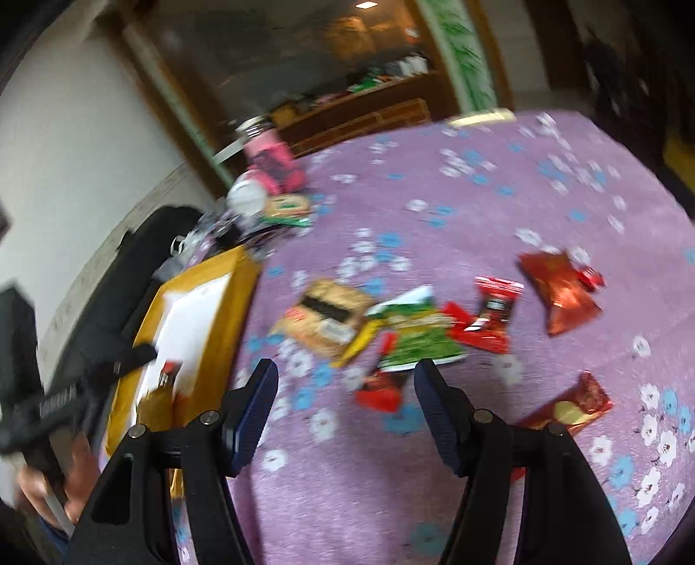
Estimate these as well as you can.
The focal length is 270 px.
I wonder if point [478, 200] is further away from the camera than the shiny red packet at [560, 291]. yes
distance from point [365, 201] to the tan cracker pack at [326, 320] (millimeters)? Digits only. 219
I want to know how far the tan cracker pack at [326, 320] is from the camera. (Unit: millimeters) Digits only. 232
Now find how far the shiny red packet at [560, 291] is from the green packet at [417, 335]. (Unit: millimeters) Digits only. 113
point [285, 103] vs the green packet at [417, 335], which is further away point [285, 103]
